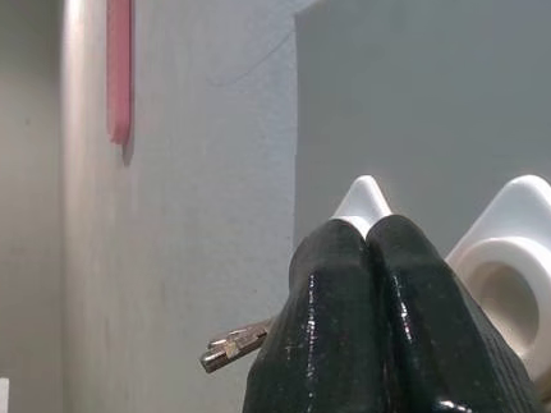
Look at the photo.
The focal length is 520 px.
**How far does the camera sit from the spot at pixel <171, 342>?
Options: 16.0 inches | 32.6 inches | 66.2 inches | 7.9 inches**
16.0 inches

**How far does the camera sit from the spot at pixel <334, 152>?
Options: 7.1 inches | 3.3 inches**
7.1 inches

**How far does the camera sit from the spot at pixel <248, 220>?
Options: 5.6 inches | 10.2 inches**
10.2 inches

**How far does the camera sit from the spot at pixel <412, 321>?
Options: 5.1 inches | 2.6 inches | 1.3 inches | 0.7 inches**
2.6 inches

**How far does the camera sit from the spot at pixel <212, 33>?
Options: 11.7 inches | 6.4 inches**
11.7 inches

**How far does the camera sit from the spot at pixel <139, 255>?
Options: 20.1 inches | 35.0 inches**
20.1 inches

